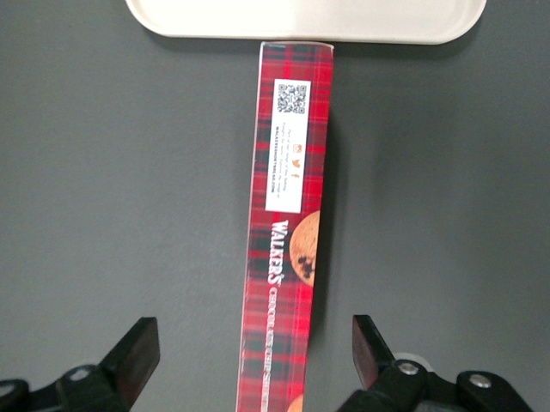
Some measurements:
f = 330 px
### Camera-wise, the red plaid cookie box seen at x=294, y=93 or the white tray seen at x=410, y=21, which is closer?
Going with the red plaid cookie box.

